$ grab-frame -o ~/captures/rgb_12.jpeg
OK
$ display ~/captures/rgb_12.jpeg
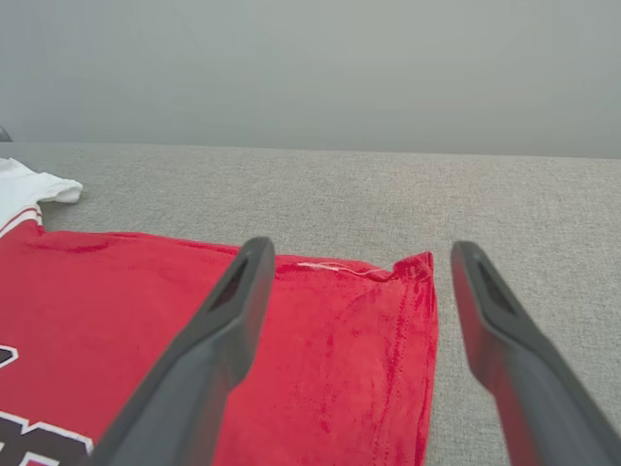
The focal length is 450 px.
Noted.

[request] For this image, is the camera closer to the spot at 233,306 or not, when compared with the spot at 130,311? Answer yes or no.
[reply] yes
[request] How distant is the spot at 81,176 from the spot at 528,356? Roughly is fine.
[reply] 43 centimetres
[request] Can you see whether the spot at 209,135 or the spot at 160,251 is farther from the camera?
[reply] the spot at 209,135
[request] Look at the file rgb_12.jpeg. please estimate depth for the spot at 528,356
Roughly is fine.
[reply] 7 centimetres
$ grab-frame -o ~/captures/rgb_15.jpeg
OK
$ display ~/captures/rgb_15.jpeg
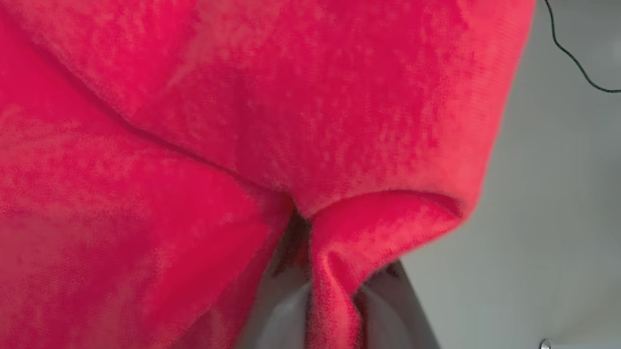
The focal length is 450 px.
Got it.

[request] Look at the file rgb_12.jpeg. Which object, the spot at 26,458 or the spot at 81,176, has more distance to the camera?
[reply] the spot at 81,176
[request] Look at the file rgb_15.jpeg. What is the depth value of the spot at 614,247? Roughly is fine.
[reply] 106 centimetres
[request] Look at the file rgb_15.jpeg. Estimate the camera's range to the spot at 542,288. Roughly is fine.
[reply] 96 centimetres
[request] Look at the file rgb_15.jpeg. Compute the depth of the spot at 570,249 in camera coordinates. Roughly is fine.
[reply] 101 centimetres
